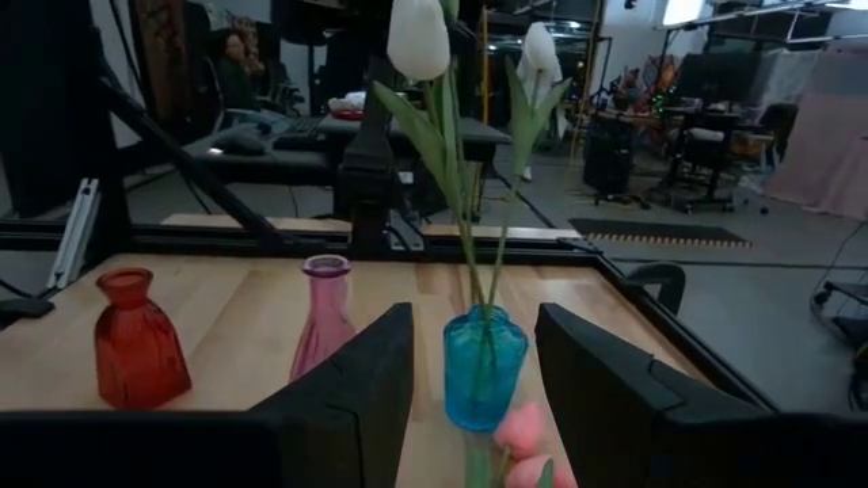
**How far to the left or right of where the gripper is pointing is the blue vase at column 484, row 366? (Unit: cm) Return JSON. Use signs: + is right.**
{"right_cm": 2.5}

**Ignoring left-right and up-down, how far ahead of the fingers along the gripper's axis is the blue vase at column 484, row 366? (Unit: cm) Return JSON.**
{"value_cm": 18.8}

